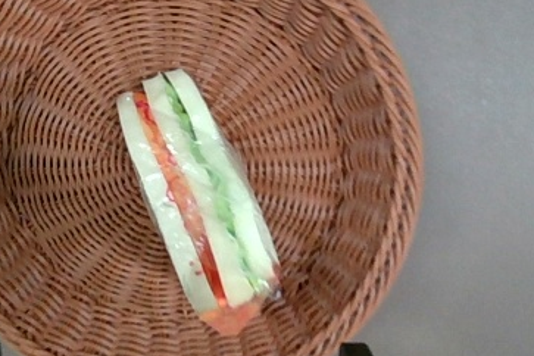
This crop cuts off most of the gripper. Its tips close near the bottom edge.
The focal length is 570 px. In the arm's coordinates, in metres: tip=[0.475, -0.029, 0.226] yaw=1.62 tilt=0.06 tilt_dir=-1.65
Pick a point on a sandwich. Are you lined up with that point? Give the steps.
Sandwich: pixel (196, 199)
Spot straight below the gripper: (204, 238)
Offset right in the image ≈ -0.005 m
Offset up in the image ≈ 0.015 m
Image right, in the arm's axes = (cos(yaw), sin(yaw)) = (cos(1.62), sin(1.62)) = (-0.049, 0.999)
Image up, in the arm's axes = (-sin(yaw), cos(yaw)) = (-0.999, -0.049)
Move = offset right × image right + offset up × image up = -0.005 × (-0.049, 0.999) + 0.015 × (-0.999, -0.049) = (-0.015, -0.006) m
Target = tip + move = (0.475, -0.029) + (-0.015, -0.006) = (0.460, -0.035) m
Distance to move = √((-0.015)² + (-0.006)²) = 0.016 m
Lined up (within 0.02 m)? 0.016 < 0.02, so yes
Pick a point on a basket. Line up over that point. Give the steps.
Basket: pixel (8, 191)
Spot straight below the gripper: (204, 238)
Offset right in the image ≈ -0.138 m
Offset up in the image ≈ 0.004 m
Image right, in the arm's axes = (cos(yaw), sin(yaw)) = (cos(1.62), sin(1.62)) = (-0.049, 0.999)
Image up, in the arm's axes = (-sin(yaw), cos(yaw)) = (-0.999, -0.049)
Move = offset right × image right + offset up × image up = -0.138 × (-0.049, 0.999) + 0.004 × (-0.999, -0.049) = (0.003, -0.138) m
Target = tip + move = (0.475, -0.029) + (0.003, -0.138) = (0.478, -0.167) m
Distance to move = √(0.003² + (-0.138)²) = 0.138 m
Lined up to begin with (within 0.02 m)? 0.138 ≥ 0.02, so no
